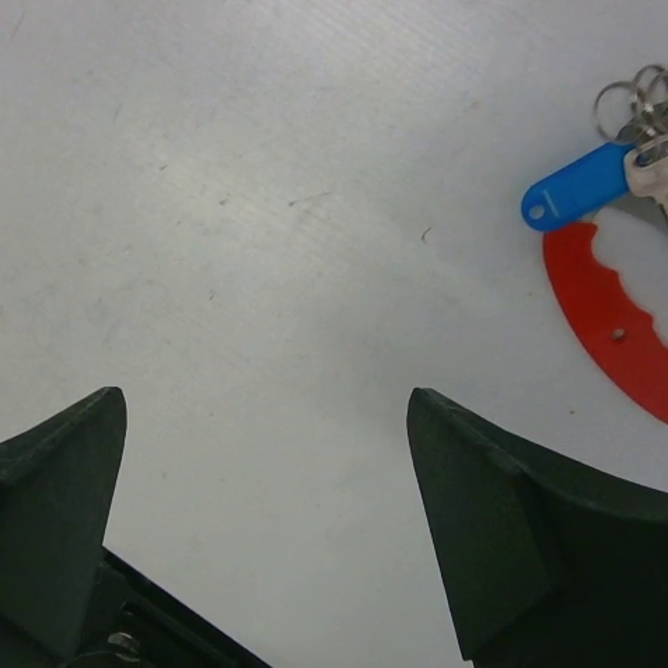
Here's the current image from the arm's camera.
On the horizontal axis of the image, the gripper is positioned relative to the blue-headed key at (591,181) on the left.
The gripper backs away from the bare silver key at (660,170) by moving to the left.
